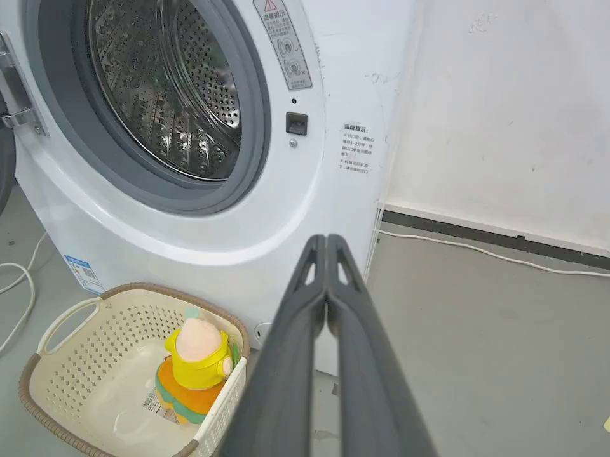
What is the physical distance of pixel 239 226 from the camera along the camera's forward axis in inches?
17.44

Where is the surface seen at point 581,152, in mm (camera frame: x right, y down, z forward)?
(639, -176, 677)

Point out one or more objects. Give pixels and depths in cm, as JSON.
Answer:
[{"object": "doll", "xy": [193, 365], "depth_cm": 48.3}, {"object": "basket", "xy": [72, 346], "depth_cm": 51.4}]

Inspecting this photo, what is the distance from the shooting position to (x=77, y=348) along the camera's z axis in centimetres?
52.3

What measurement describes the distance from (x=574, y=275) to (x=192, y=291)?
37.32 inches

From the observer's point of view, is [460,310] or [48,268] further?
[48,268]

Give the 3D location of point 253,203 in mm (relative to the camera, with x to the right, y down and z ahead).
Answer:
(-69, -34, 410)

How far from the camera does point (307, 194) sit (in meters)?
0.365

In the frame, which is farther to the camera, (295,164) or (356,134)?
(295,164)

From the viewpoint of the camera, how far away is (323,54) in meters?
0.257

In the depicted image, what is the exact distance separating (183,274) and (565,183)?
88.7 centimetres

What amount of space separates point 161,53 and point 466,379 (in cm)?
83.1

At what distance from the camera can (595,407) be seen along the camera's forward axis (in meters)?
0.542

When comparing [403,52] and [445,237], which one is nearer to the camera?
[403,52]

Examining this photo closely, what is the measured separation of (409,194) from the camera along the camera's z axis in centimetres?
88.3

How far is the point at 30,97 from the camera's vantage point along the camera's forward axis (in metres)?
0.432

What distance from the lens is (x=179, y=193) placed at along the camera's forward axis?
0.483 meters

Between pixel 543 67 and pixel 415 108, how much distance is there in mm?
270
